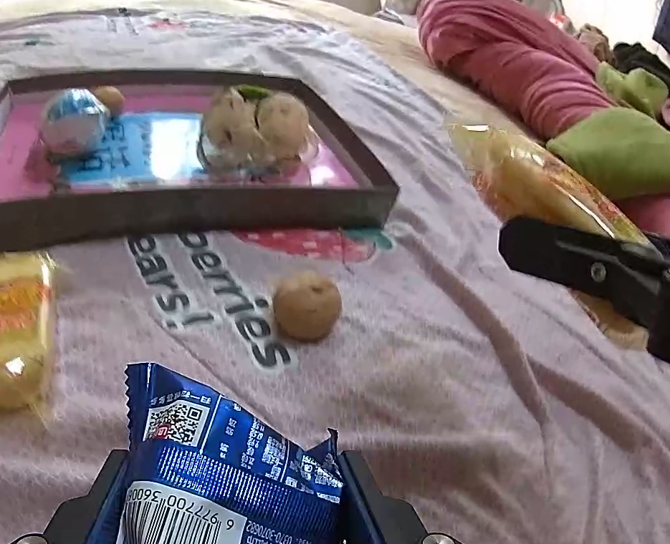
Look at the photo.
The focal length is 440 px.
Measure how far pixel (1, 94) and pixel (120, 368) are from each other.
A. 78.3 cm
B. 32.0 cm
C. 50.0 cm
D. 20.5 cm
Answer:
B
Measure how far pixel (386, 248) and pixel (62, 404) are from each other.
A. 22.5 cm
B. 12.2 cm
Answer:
A
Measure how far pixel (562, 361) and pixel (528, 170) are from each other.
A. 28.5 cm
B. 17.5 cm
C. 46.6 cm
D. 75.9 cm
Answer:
B
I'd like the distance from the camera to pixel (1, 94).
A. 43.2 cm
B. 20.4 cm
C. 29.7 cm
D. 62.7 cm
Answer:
C
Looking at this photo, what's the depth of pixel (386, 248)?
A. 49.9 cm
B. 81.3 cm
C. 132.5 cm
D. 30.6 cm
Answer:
D
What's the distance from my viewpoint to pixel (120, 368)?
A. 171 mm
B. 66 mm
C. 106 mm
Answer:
A
